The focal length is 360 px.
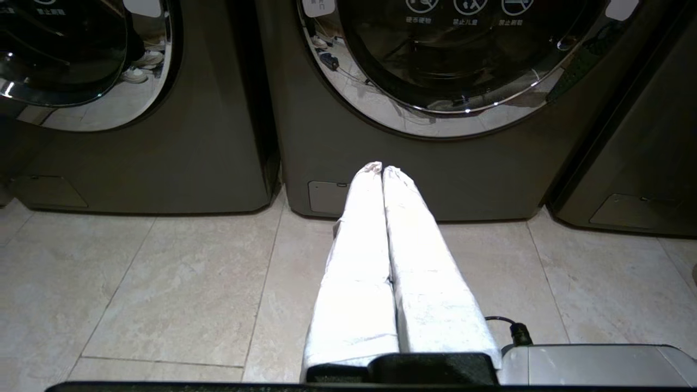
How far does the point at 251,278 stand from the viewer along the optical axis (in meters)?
0.834

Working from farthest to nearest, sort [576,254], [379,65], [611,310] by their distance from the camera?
1. [576,254]
2. [611,310]
3. [379,65]

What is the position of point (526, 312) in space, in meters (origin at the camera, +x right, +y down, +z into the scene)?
(0.389, 0.258, 0.792)

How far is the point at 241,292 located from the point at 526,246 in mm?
710

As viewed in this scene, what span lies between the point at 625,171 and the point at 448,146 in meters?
0.406

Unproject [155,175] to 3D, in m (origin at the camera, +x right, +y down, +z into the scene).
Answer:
(-0.457, -0.049, 0.831)

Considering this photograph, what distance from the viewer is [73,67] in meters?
0.621

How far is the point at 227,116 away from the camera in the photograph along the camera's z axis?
0.726m

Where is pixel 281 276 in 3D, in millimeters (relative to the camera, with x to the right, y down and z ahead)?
(-164, 186, 840)

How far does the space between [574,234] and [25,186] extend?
1.399 meters

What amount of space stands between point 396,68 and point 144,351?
74.1 cm

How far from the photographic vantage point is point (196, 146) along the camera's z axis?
2.541 feet

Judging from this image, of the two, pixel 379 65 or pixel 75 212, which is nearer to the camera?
pixel 379 65

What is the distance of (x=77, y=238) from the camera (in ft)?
2.955

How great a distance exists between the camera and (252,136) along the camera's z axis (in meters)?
0.792

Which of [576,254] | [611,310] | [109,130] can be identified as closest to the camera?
[109,130]

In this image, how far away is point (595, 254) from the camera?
89.9 cm

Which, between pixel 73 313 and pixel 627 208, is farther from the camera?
pixel 627 208

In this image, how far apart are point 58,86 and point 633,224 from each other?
130.0cm

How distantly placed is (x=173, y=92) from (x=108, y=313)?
0.498 metres

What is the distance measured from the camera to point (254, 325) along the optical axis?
2.492 feet

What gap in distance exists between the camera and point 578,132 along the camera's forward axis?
739mm

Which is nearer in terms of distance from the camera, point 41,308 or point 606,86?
point 606,86
